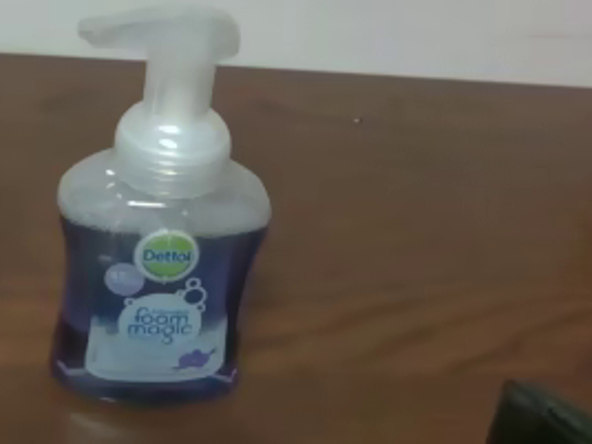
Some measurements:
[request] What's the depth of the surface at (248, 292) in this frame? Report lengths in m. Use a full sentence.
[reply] The range from the camera to the surface at (248, 292) is 0.382 metres.
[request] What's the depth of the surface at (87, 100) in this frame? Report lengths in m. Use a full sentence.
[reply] The range from the camera to the surface at (87, 100) is 0.520 metres.
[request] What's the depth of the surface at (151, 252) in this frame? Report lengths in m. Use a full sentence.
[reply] The range from the camera to the surface at (151, 252) is 0.255 metres.
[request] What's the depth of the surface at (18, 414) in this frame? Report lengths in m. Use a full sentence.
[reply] The range from the camera to the surface at (18, 414) is 0.286 metres.
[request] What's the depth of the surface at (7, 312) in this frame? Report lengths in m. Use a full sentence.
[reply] The range from the camera to the surface at (7, 312) is 0.328 metres.
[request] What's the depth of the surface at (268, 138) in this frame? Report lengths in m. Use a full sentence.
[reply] The range from the camera to the surface at (268, 138) is 0.527 metres.
